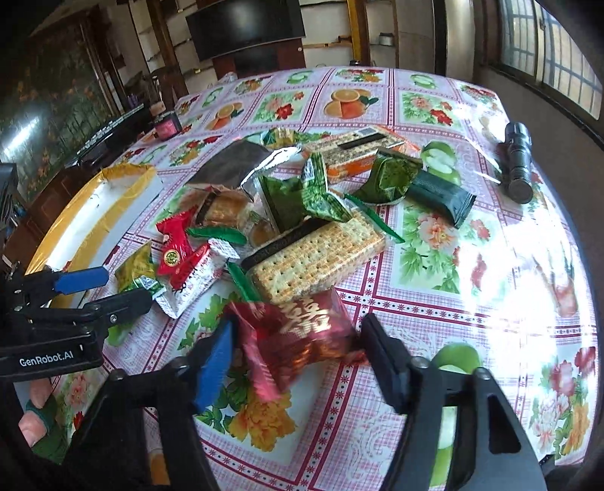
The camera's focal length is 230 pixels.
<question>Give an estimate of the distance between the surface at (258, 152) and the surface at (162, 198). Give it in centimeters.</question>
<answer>15.2cm</answer>
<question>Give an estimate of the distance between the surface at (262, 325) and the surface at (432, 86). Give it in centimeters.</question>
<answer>45.3cm</answer>
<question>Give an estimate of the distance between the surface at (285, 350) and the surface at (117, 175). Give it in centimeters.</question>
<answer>39.3cm</answer>
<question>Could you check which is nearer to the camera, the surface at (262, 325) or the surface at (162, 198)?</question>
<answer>the surface at (262, 325)</answer>
